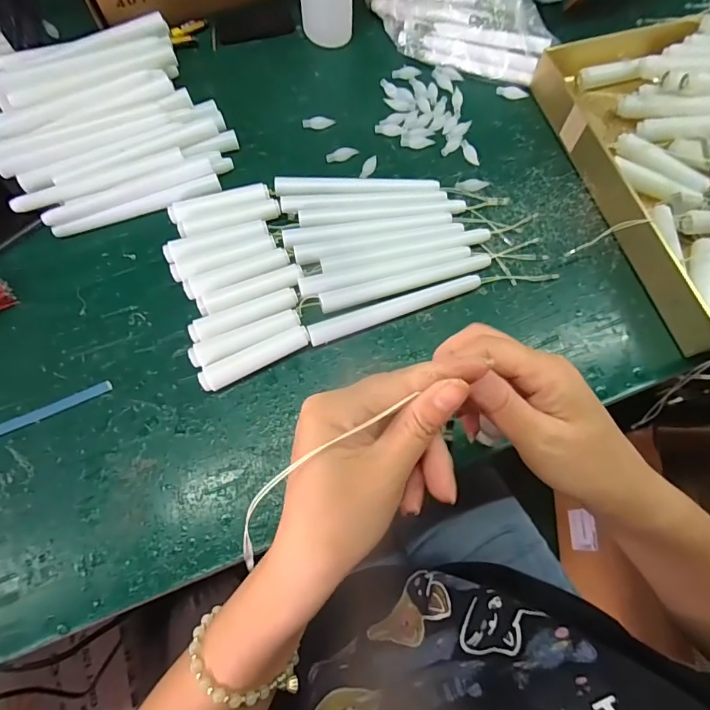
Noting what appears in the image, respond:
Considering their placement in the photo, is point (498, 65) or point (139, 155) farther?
point (498, 65)

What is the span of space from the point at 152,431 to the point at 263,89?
0.360 meters

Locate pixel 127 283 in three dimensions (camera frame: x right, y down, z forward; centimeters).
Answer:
(-19.7, -6.2, 38.6)

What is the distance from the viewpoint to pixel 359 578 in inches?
20.52

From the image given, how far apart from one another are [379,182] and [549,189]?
0.525 feet

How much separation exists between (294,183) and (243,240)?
7.3 cm

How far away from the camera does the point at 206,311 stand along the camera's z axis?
36.2 centimetres

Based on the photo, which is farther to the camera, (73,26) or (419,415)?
(73,26)

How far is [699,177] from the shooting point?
0.394m

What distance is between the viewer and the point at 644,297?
0.385 m

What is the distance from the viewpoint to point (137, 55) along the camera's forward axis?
1.339 feet

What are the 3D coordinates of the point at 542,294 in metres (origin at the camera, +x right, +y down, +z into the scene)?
(0.160, -0.052, 0.385)

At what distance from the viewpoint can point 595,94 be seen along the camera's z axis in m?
0.450

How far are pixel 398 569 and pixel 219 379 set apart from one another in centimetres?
32.8

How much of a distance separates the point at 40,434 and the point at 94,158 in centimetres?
24.3

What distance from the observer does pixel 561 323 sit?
0.376 meters

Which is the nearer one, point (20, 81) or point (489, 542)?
point (20, 81)

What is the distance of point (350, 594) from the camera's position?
20.20 inches

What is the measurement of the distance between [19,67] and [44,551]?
15.93 inches

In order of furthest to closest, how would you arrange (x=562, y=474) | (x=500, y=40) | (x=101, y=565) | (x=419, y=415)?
(x=500, y=40), (x=101, y=565), (x=562, y=474), (x=419, y=415)

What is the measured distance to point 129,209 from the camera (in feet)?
1.314

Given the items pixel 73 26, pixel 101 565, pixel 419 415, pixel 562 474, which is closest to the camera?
pixel 419 415

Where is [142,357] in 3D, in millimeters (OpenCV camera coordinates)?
(-173, 2, 366)
